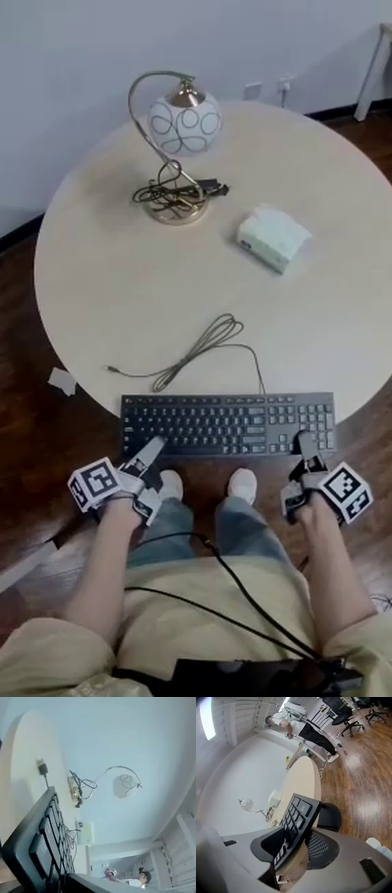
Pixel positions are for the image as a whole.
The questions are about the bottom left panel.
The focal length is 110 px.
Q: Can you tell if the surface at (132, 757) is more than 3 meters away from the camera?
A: no
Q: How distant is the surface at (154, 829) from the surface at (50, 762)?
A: about 2.99 meters
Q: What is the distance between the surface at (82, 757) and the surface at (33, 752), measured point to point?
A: about 1.10 meters
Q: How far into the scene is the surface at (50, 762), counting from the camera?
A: about 0.32 meters
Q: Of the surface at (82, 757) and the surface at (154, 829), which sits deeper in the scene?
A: the surface at (154, 829)
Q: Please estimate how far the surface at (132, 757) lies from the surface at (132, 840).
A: about 2.42 meters
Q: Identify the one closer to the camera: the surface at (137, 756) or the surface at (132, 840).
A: the surface at (137, 756)
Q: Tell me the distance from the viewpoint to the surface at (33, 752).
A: about 0.19 meters
